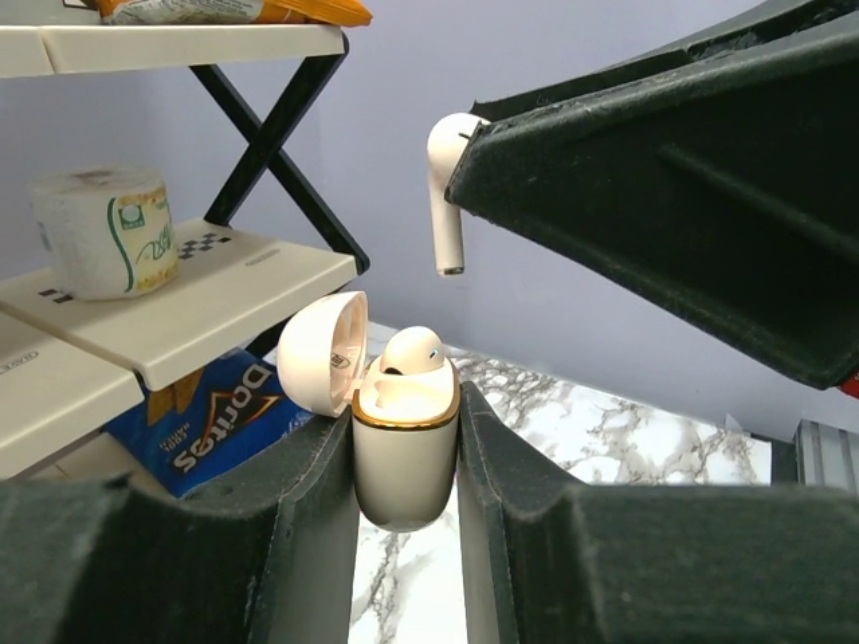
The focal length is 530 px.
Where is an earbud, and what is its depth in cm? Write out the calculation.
Position in the image: (412, 352)
Endpoints: (382, 355), (442, 346)
Span in the image = sqrt((442 - 382)^2 + (355 - 346)^2) = 61 px
True span: about 1.5 cm
Depth = focal length * true span / span in the image = 530 * 1.5 / 61 = 13.0 cm
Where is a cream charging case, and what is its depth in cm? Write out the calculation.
Position in the image: (404, 415)
Endpoints: (318, 301), (448, 499)
Span in the image = sqrt((448 - 318)^2 + (499 - 301)^2) = 237 px
True span: about 5.1 cm
Depth = focal length * true span / span in the image = 530 * 5.1 / 237 = 11.4 cm
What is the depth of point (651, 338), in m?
0.703
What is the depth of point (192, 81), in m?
0.634
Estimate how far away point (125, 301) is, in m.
0.448
